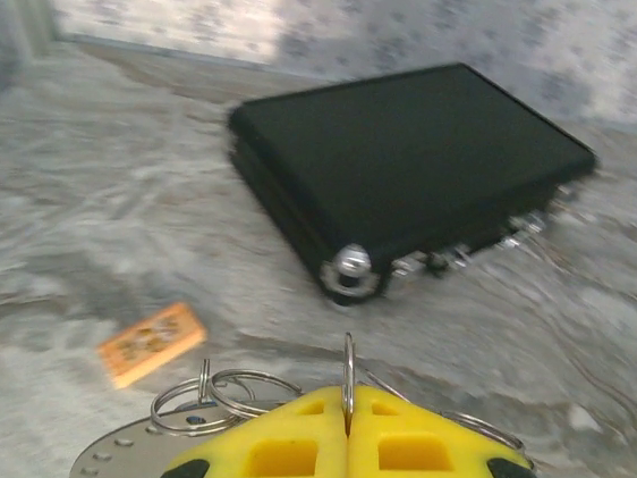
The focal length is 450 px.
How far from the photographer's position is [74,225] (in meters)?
0.36

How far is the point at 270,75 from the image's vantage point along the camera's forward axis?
559mm

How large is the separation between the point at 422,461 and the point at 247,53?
584mm

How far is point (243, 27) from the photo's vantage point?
55.3cm

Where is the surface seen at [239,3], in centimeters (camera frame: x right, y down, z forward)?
(-9.3, -27.8, 53.3)

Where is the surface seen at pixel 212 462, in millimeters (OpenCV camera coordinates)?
(-15, 32, 64)

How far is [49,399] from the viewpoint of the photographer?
27.1cm

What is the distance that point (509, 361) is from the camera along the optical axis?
1.067 ft

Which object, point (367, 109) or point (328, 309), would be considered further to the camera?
point (367, 109)

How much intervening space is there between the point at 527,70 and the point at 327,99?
1.054 feet

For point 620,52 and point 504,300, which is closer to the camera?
point 504,300

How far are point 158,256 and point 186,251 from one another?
0.02 metres

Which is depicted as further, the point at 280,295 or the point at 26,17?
the point at 26,17

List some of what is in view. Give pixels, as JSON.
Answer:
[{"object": "keyring", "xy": [111, 463]}]

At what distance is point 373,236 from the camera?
0.30 metres

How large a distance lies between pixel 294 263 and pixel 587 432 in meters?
0.24

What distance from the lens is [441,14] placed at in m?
0.53

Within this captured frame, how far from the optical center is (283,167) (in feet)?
1.11
